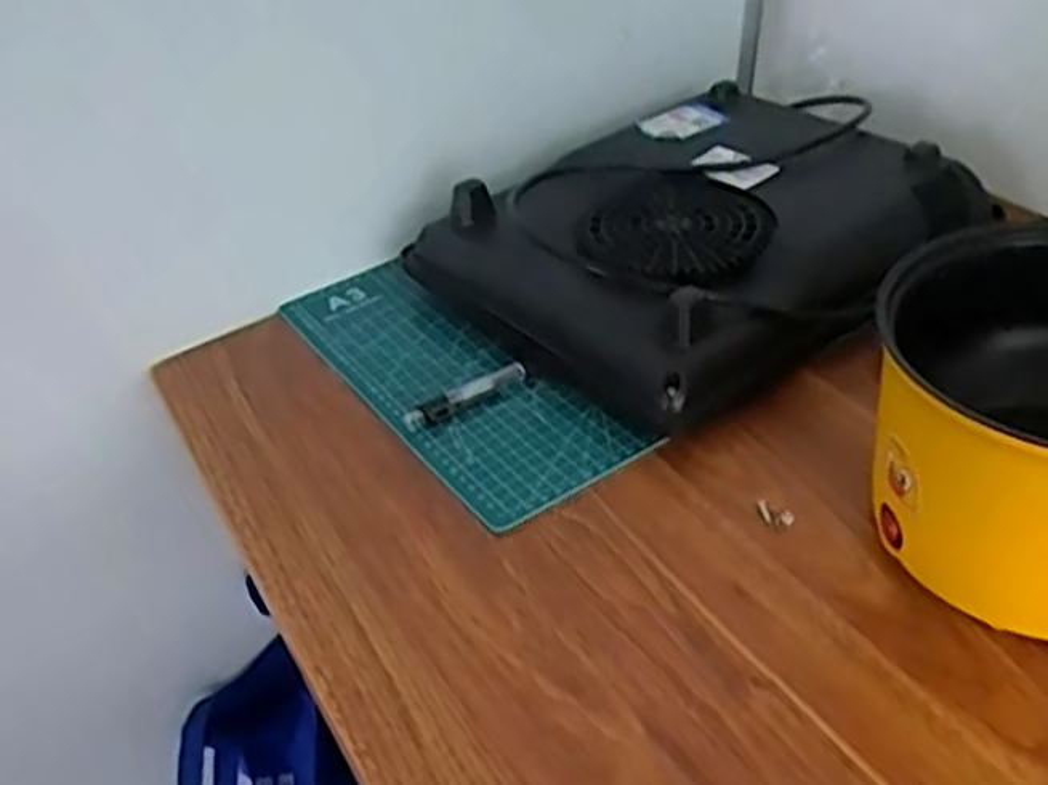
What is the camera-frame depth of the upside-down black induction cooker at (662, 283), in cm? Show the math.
Opposite edges: (494, 340), (966, 165)
Actual size across the line of sight ≈ 35.3 cm
Apparent size = √((966 - 494)² + (340 - 165)²) = 503 px
Focal length ≈ 1010 px
Distance from the camera = focal length × actual size / apparent size = 1010 × 35.3 / 503 = 70.9 cm
